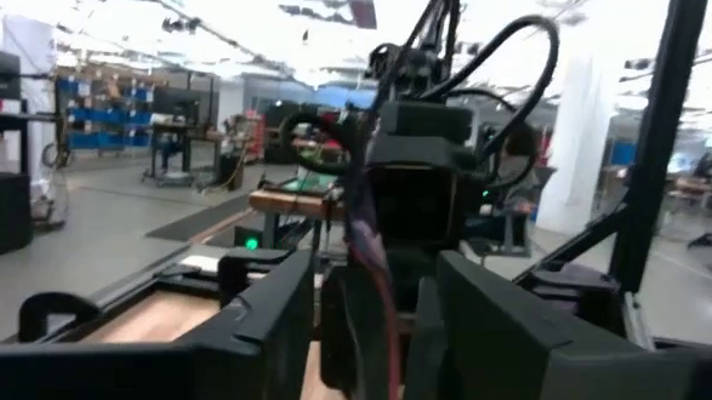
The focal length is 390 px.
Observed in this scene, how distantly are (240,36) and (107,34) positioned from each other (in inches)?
63.16

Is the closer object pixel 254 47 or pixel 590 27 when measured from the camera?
pixel 590 27

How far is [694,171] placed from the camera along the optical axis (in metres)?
4.498

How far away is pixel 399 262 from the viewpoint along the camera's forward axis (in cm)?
20.2

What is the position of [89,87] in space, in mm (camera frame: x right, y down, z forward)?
(-3209, -1348, 4635)

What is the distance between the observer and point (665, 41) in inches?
20.94

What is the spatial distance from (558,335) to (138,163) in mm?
6224

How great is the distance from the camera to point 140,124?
16.578 ft

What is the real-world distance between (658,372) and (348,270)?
15.7 centimetres

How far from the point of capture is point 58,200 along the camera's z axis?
3.611 m

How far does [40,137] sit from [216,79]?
219.3cm

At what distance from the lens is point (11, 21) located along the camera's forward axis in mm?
3779

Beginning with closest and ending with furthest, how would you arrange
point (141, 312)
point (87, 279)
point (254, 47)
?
point (141, 312)
point (87, 279)
point (254, 47)

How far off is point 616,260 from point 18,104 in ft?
14.227

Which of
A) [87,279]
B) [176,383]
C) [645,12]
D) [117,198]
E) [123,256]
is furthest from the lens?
[117,198]

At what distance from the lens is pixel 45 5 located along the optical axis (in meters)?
4.149

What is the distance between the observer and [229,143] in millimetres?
5231

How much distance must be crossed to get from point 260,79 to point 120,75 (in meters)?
1.707

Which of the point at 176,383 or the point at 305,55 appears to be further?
the point at 305,55

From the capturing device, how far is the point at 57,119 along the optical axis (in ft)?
11.993

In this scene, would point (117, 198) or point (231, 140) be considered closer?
point (117, 198)

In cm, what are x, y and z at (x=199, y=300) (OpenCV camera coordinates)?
(-25.5, 16.3, 63.4)

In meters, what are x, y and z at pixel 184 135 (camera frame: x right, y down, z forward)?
(-2.245, -0.850, 5.110)
